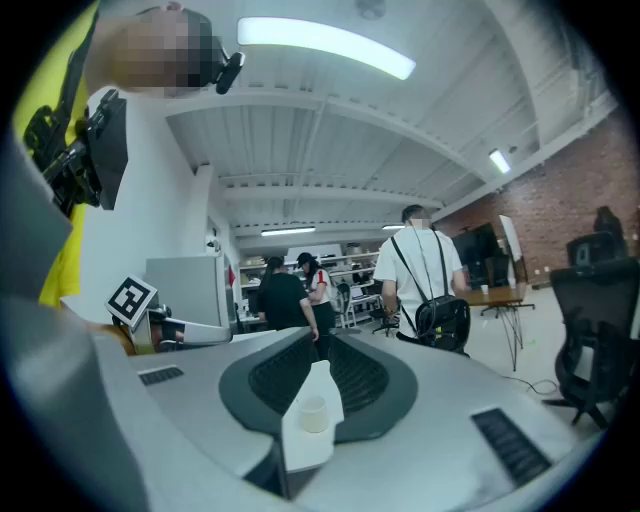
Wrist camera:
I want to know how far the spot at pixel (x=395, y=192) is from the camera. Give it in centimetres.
around 279.8 centimetres
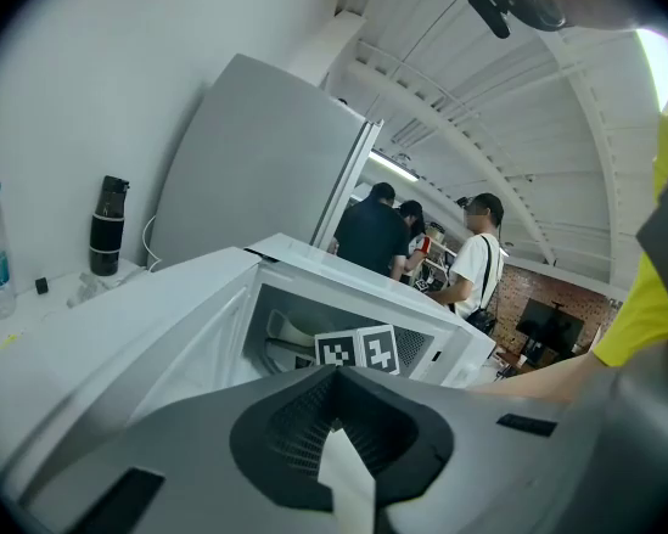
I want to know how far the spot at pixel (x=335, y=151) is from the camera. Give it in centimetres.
around 51.6 centimetres
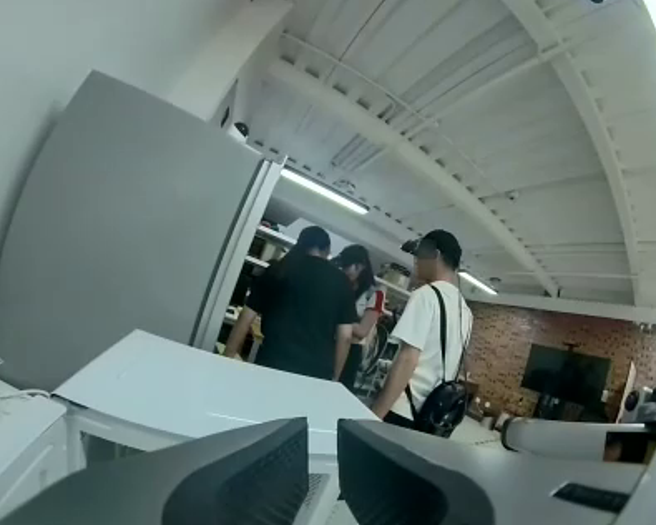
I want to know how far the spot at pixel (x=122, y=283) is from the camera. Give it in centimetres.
around 44.7 centimetres
